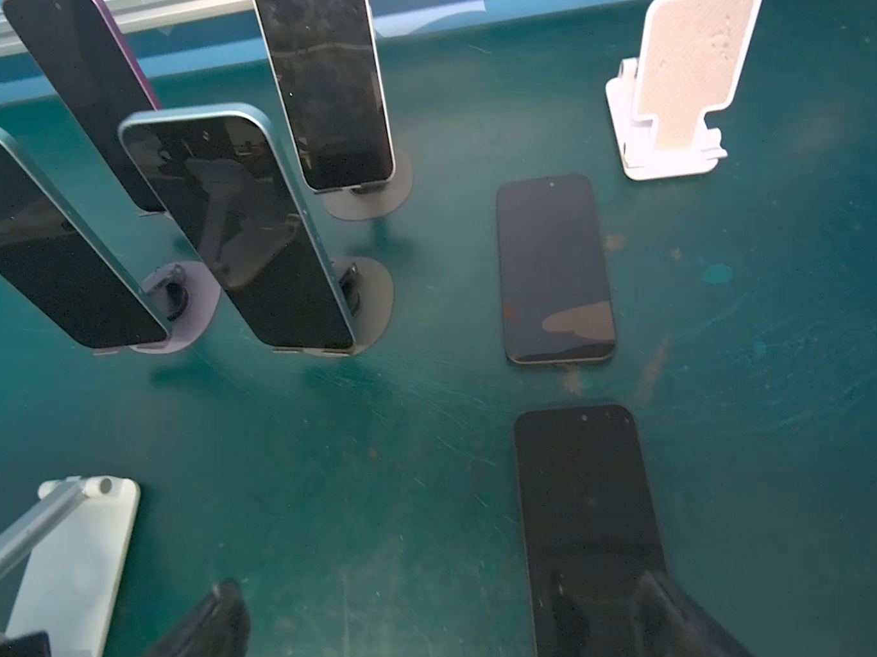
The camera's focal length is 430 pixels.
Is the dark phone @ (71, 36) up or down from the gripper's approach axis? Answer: up
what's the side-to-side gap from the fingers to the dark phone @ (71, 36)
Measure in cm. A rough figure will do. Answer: 23 cm left
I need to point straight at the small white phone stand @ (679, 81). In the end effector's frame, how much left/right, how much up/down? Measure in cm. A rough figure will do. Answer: 17 cm right; 11 cm up
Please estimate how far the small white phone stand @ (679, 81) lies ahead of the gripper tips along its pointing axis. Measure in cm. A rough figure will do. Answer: 27 cm
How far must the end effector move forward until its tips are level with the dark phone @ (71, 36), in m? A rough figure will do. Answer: 0.28 m
